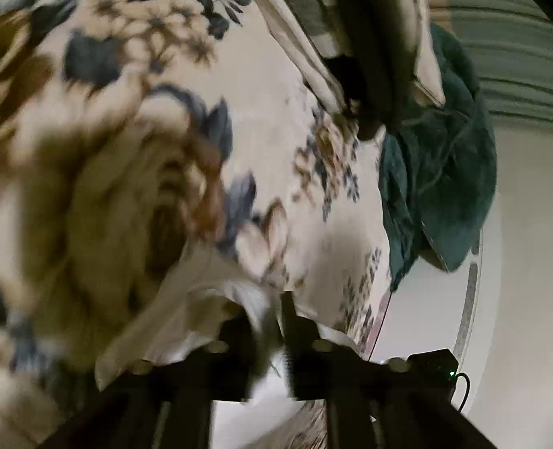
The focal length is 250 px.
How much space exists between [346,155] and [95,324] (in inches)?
14.50

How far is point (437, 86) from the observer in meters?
0.219

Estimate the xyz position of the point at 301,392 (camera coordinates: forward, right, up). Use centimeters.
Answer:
(7.4, 1.0, -6.0)

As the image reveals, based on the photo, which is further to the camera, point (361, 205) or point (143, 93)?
point (361, 205)

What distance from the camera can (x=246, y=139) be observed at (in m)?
0.204

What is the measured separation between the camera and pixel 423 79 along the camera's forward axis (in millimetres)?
211

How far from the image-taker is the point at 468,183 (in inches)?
23.04

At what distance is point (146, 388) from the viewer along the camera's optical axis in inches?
2.26

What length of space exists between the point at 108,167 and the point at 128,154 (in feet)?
0.048

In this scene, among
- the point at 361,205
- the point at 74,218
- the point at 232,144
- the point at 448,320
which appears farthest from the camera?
the point at 448,320

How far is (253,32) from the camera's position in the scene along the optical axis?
0.595 feet

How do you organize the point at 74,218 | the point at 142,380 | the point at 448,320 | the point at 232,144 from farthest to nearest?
the point at 448,320 > the point at 232,144 > the point at 74,218 > the point at 142,380

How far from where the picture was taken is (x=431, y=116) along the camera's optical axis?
51.8 cm

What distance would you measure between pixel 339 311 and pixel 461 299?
2.018 ft

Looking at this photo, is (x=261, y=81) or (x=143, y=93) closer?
(x=143, y=93)

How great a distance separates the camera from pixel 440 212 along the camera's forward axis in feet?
2.010

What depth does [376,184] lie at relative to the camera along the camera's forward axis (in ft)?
1.555

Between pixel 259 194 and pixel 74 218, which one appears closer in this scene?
pixel 74 218

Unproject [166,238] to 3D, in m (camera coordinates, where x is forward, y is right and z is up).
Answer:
(0.150, -0.071, -0.008)

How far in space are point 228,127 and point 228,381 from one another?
0.571ft

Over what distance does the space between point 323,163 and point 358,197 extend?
0.422 feet

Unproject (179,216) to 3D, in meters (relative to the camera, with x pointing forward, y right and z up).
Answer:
(0.157, -0.065, 0.006)

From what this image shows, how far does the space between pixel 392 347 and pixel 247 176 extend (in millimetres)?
788
